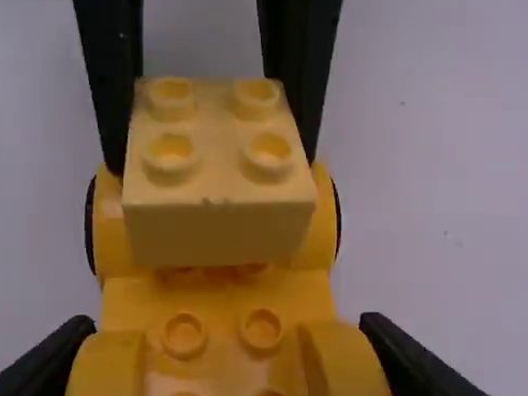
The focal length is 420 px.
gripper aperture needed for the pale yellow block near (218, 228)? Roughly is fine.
3 cm
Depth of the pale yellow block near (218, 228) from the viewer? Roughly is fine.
7 cm
